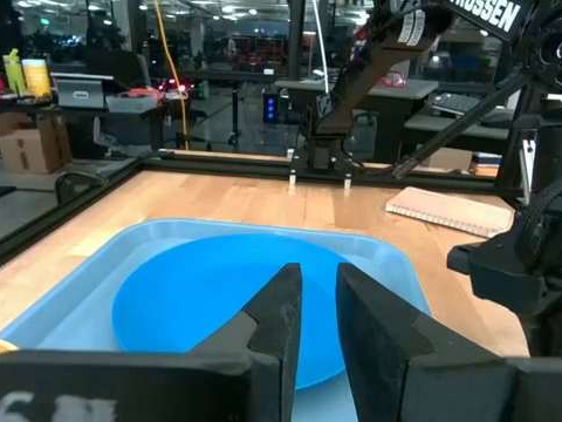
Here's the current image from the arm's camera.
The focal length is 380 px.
need distance point 8,286 to point 178,90
a) 142.3 inches
b) 84.9 inches
b)
Point 218,265 is how far from point 513,239?
a) 21.8 inches
b) 11.7 inches
c) 40.5 inches
d) 75.2 inches
b)
Camera distance of point 210,265?
a) 9.7 inches
b) 17.3 inches
b)
Give an estimate of the distance between point 210,265 and point 519,298.
a) 22.1 inches
b) 12.0 inches
b)
point 513,239 or point 156,188 nearer to camera
a) point 156,188
b) point 513,239
b)
Point 519,298 and point 178,90: which is further from the camera?
a) point 519,298
b) point 178,90
b)
For this image, determine the depth of point 218,265.
a) 26.0 inches
b) 17.4 inches
b)
